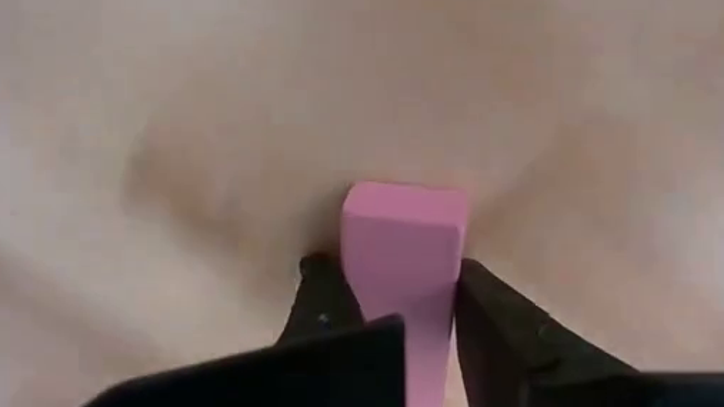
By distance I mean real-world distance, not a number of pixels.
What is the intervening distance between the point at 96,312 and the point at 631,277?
0.456ft

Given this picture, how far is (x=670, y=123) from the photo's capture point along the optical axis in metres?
0.086

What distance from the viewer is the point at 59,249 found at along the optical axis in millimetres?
124

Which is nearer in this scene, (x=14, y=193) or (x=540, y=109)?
(x=540, y=109)

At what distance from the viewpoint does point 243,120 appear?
100mm

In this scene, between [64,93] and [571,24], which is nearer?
[571,24]

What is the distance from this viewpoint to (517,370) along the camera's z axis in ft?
0.207

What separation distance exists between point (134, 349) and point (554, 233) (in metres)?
0.119

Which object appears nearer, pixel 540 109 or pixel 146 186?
pixel 540 109

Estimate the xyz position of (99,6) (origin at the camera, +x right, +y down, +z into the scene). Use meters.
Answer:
(-0.050, -0.038, 0.093)

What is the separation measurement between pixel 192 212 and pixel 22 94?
42 mm

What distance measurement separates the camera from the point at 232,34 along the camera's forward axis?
0.092 meters

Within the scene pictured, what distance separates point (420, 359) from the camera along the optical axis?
106 mm

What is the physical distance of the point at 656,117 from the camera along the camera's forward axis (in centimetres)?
8.6

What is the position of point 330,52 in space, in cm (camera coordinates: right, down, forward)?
(-0.6, -2.9, 9.0)

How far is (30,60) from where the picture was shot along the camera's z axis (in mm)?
101

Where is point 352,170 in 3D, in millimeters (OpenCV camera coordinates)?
(-2, -7, 101)

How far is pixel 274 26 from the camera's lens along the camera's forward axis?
3.53 inches

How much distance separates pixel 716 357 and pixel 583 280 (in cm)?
4.5

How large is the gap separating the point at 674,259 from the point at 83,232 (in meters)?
0.141

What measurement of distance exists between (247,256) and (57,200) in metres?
0.046
